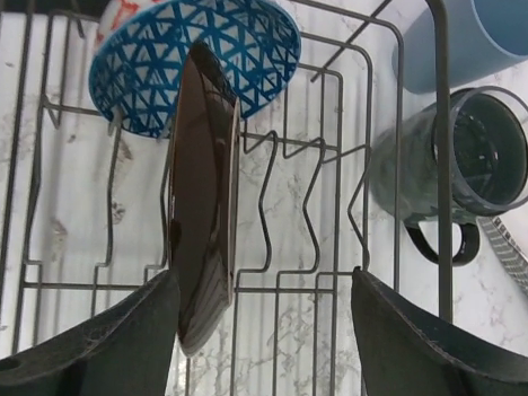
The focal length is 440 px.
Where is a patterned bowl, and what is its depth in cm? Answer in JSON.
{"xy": [134, 86], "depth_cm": 25.5}
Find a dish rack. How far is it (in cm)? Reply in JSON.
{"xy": [298, 289], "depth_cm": 33.8}
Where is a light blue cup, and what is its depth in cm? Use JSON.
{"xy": [499, 7], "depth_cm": 33.4}
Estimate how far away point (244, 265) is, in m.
0.325
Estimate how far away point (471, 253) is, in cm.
30.3
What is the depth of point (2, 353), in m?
0.267
